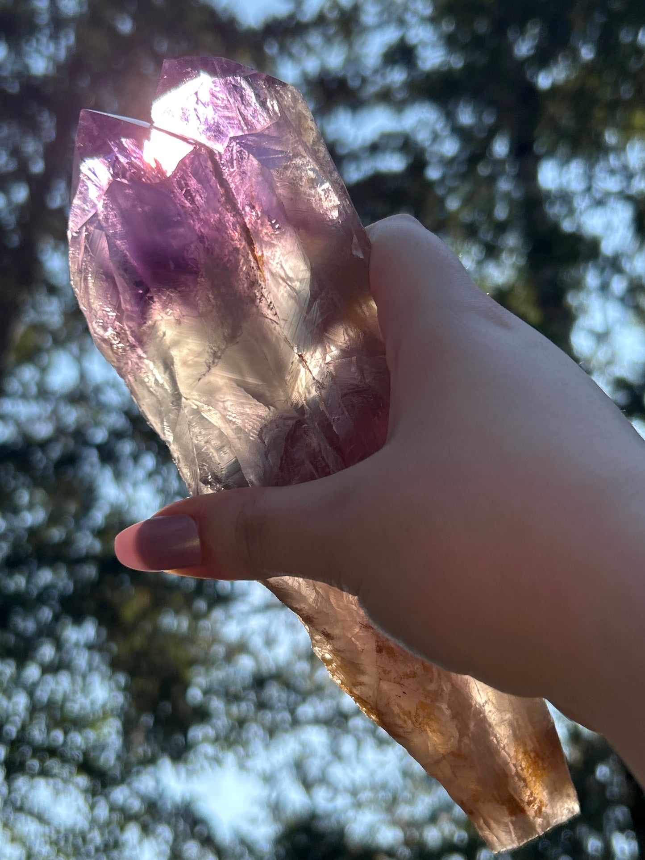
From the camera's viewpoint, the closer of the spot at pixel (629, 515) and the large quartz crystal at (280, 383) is the spot at pixel (629, 515).
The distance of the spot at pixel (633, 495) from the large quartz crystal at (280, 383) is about 0.081 m.
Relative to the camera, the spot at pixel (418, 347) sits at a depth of 0.198 m.
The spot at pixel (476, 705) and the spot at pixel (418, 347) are 0.091 m apart.
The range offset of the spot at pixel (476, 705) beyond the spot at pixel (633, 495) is 0.058 m.
